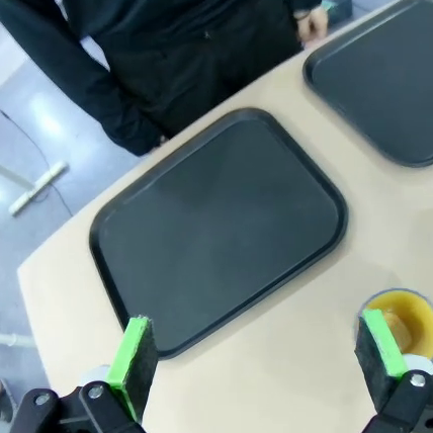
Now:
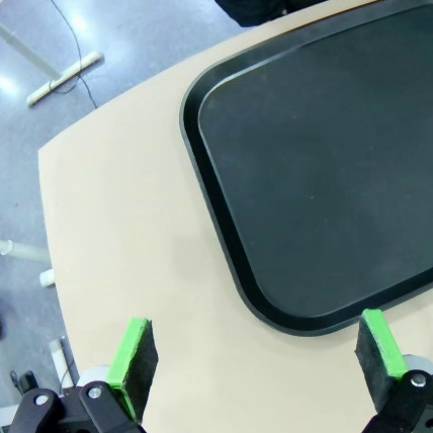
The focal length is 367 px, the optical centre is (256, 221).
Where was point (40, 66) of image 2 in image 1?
[15, 180]
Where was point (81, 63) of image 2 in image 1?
[50, 173]
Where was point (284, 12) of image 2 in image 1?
[163, 139]
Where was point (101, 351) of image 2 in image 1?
[69, 386]
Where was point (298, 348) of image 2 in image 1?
[166, 367]
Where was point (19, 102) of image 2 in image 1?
[3, 212]
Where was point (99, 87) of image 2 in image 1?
[69, 192]
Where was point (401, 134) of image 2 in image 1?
[209, 230]
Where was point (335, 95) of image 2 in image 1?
[171, 213]
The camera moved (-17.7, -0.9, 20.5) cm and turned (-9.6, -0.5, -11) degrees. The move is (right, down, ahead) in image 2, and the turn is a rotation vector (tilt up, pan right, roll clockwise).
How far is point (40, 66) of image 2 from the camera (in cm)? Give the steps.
Match in image 1: (15, 180)
Lens distortion: too large to triangulate
Depth ≈ 147.3 cm
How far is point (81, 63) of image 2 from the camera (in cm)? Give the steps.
Match in image 1: (50, 173)
Lens distortion: too large to triangulate
Depth ≈ 155.6 cm
